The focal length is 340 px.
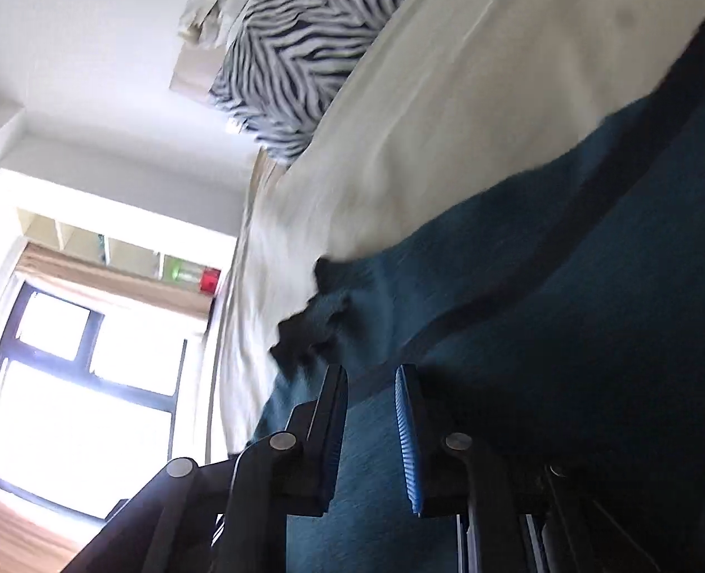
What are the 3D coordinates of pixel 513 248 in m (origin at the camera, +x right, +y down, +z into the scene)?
(0.056, -0.013, 0.109)

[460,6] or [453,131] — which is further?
[460,6]

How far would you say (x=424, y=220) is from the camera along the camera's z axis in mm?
152

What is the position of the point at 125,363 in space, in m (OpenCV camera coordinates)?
(-1.623, 0.545, 2.021)

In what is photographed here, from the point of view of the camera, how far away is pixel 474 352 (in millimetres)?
115

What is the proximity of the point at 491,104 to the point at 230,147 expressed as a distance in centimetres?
196.6

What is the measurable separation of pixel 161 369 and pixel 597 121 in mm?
2615

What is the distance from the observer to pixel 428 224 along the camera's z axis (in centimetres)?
14.8

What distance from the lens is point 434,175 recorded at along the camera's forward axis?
154 mm

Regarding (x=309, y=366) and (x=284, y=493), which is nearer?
(x=284, y=493)

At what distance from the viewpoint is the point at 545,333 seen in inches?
3.65

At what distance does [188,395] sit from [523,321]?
2418 mm

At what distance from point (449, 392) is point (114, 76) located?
7.117ft

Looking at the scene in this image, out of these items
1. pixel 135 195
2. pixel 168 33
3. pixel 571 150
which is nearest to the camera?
pixel 571 150

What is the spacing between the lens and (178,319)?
7.177 feet

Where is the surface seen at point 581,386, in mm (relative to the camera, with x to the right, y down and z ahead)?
(64, 29, 79)

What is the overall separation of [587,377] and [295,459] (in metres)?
0.082

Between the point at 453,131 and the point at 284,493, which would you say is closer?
the point at 284,493

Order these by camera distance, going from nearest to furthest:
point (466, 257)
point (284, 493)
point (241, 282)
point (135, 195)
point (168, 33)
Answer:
1. point (284, 493)
2. point (466, 257)
3. point (241, 282)
4. point (168, 33)
5. point (135, 195)

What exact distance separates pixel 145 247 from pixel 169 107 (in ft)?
2.870

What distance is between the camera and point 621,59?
6.7cm

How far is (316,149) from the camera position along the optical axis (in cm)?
42.4

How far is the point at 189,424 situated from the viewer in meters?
1.965
